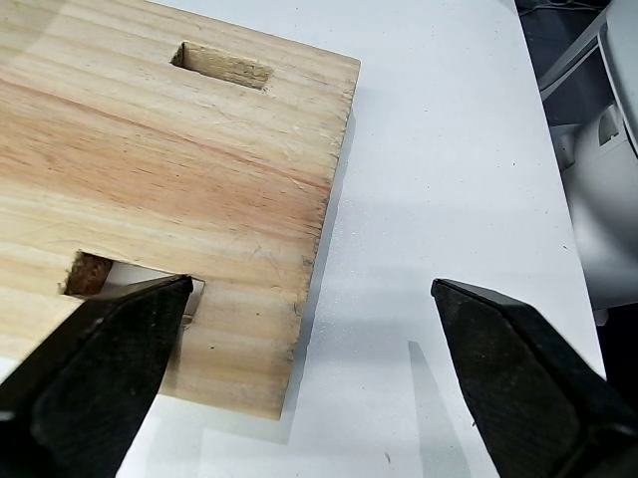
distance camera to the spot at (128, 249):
10 cm
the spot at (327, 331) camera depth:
12 cm
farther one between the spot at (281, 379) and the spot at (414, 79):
the spot at (414, 79)
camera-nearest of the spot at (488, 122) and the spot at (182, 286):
the spot at (182, 286)
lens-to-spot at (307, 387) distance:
11 cm
